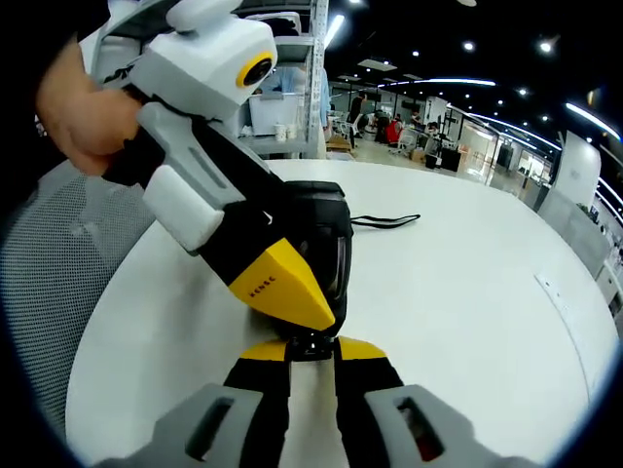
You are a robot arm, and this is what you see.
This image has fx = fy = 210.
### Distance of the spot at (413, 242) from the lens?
About 9.4 inches.

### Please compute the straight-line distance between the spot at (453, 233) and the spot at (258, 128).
About 43.5 inches.

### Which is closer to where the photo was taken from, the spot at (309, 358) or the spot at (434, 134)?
The spot at (309, 358).

